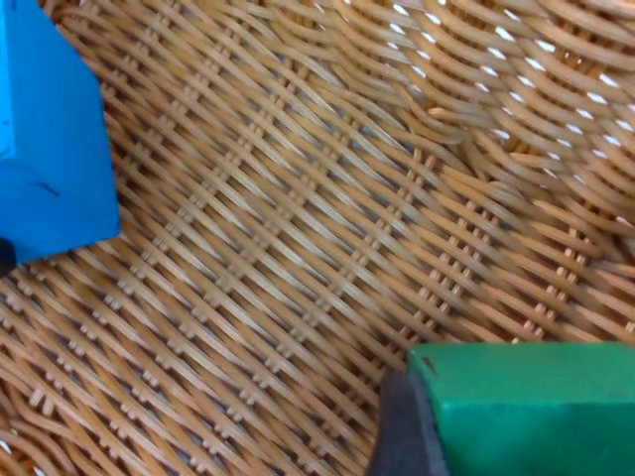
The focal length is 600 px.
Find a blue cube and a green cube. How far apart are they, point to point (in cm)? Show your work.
Blue cube: at (58, 193), depth ≈ 14.6 cm
Green cube: at (523, 409), depth ≈ 11.1 cm
Offset across the image ≈ 10.8 cm
Depth offset = 14.6 - 11.1 = 3.5 cm
Distance = sqrt(offset across the image^2 + depth offset^2) = sqrt(10.8^2 + 3.5^2) = 11.4 cm
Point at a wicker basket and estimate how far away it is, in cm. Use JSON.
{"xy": [360, 180], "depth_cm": 17.1}
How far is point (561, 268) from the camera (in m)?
0.158
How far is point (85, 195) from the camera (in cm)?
15.6
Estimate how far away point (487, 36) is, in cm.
13.8
